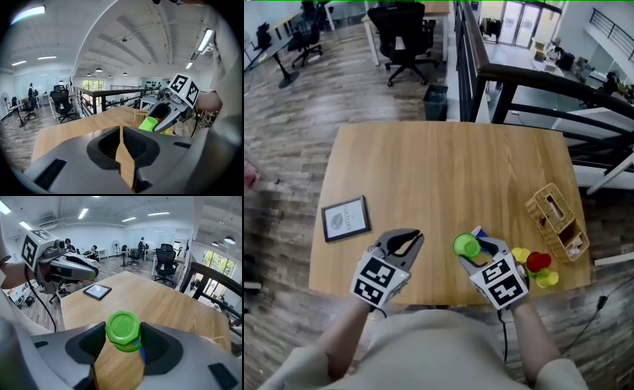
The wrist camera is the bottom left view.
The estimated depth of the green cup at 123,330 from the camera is 0.09m.
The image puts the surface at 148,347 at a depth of 0.07m.
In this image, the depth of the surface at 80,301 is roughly 0.50m.
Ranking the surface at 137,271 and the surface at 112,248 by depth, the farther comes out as the surface at 112,248.
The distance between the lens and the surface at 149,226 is 3.64m.
